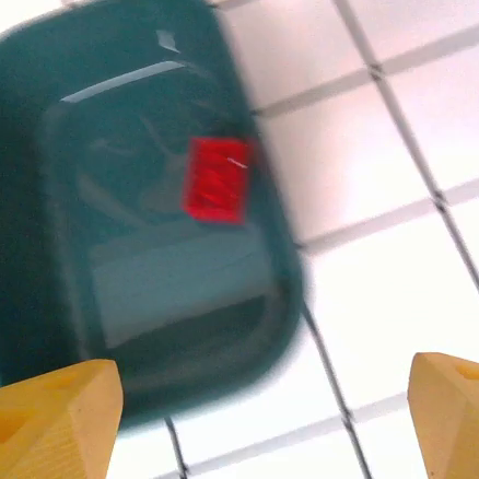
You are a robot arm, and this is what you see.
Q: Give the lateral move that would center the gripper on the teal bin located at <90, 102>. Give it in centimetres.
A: 12.2 cm to the left
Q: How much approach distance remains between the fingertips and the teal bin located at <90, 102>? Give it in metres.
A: ~0.252 m
